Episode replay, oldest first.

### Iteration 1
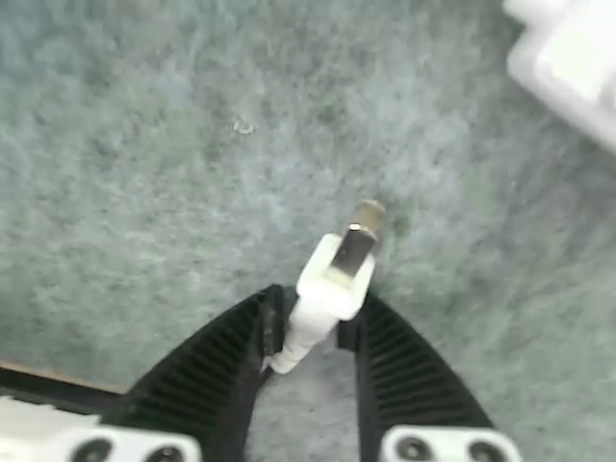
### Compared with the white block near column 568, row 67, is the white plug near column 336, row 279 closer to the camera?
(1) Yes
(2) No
2

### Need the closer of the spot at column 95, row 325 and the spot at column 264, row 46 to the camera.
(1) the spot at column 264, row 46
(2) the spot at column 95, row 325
1

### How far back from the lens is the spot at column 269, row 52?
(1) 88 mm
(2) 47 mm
1


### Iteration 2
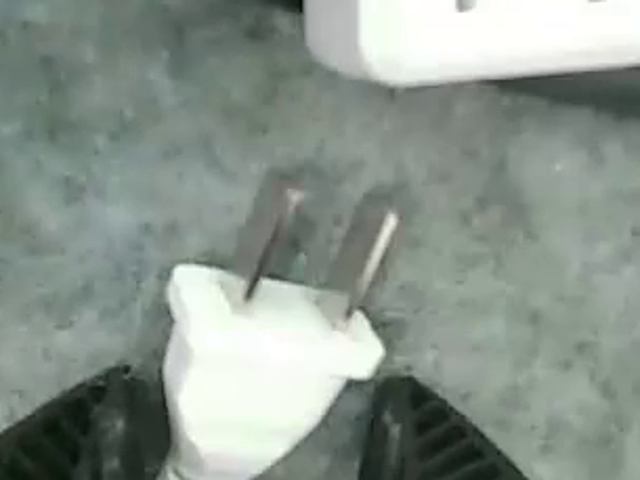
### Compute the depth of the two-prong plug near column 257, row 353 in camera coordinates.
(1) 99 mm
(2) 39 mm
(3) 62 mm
1

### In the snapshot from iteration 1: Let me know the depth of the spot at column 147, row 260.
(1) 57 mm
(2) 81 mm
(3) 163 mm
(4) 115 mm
4

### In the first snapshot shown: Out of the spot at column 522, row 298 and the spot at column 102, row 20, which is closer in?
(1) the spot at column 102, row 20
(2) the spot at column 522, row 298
1

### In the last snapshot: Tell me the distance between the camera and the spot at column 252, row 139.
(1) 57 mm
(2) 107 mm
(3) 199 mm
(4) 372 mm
2

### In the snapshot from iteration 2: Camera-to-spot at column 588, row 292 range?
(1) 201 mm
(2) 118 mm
2

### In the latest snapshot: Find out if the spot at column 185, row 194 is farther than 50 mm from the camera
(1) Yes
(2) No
1

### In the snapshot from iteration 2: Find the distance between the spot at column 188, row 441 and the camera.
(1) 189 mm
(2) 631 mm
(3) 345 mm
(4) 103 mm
4

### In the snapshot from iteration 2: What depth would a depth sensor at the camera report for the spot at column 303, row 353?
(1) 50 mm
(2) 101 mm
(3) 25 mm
2

